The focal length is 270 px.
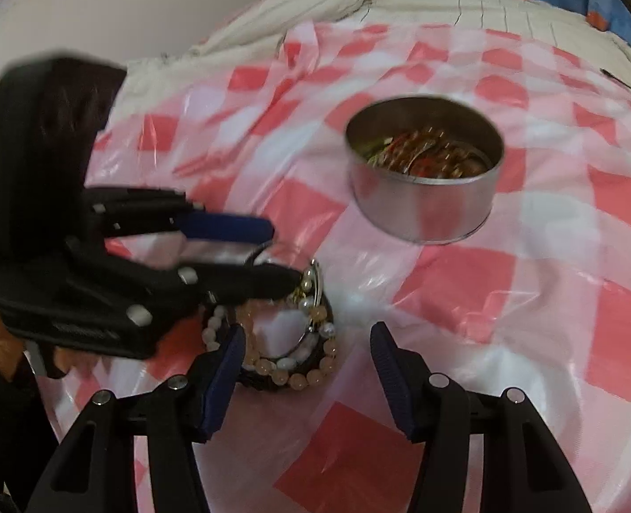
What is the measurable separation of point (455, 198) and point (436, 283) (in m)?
0.04

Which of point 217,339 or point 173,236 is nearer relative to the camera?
point 217,339

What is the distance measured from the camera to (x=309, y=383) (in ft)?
0.40

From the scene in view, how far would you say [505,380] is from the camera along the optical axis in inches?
3.58

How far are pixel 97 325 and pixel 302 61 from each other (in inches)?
14.72

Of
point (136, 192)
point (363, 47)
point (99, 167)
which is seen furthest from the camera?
point (363, 47)

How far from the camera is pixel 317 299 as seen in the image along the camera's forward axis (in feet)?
0.46

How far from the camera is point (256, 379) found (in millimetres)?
123

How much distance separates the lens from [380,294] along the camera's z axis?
0.14 m

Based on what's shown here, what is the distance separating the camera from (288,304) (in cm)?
15.0

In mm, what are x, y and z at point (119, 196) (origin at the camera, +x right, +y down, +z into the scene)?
(-119, -38, 132)

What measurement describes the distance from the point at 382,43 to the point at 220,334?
429 mm

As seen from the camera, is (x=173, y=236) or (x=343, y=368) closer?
(x=343, y=368)

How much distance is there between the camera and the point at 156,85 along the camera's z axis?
0.38 meters

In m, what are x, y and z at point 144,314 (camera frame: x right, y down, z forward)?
(-0.055, 0.019, 0.074)

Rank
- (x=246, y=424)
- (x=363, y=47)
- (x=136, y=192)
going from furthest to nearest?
(x=363, y=47)
(x=136, y=192)
(x=246, y=424)

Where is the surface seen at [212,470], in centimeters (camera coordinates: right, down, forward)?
(-5.6, 11.7, 10.7)

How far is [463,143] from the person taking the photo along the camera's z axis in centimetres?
16.1

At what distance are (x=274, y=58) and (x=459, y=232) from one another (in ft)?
1.38

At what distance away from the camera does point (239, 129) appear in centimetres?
23.9

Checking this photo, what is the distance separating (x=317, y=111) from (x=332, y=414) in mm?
231

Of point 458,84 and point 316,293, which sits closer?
point 316,293

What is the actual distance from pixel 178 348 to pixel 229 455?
7.5 centimetres
